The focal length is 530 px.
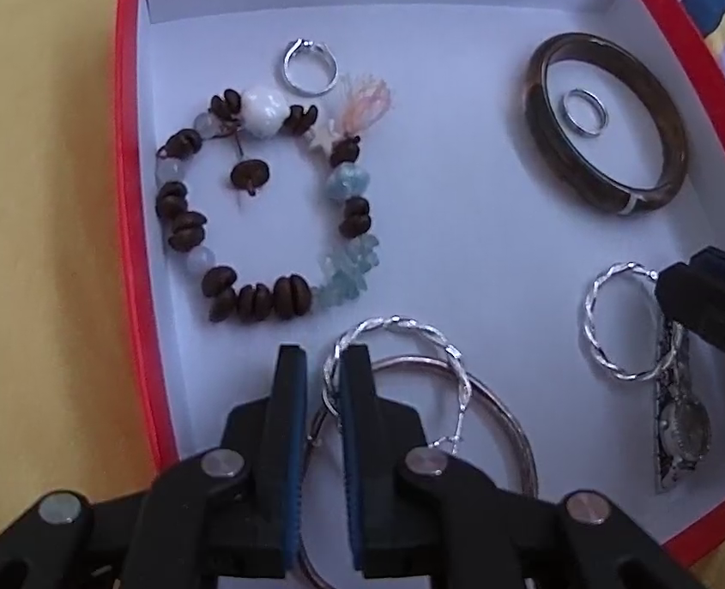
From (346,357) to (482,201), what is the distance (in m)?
0.07

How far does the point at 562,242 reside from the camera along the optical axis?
0.16 m

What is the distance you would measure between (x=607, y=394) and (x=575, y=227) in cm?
5.5

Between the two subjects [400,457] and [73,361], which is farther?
[73,361]

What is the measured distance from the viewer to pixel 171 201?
0.423 feet

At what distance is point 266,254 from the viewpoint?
0.14 m

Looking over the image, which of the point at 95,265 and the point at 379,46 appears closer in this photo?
the point at 95,265

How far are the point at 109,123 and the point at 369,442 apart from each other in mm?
118

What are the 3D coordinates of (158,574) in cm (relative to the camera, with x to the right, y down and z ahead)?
(-2.4, 3.6, 5.6)

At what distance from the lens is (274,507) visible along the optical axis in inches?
2.95

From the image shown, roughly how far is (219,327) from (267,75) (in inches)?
3.21

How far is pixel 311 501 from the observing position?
0.12m

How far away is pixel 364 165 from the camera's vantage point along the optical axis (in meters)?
0.15

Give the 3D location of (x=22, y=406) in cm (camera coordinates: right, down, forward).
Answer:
(-8.6, 3.2, 11.3)

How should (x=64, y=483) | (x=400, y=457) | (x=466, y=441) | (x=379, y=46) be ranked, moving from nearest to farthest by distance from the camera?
(x=400, y=457) < (x=64, y=483) < (x=466, y=441) < (x=379, y=46)

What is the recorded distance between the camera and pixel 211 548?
0.07 metres

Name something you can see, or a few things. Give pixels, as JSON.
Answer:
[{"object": "small ring", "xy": [311, 66]}, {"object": "brown bangle", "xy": [603, 129]}, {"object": "twisted silver hoop", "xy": [399, 327]}, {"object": "beaded bracelet", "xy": [262, 210]}, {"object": "red box", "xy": [136, 177]}, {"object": "thin bangle", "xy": [501, 417]}]

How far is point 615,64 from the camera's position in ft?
0.61
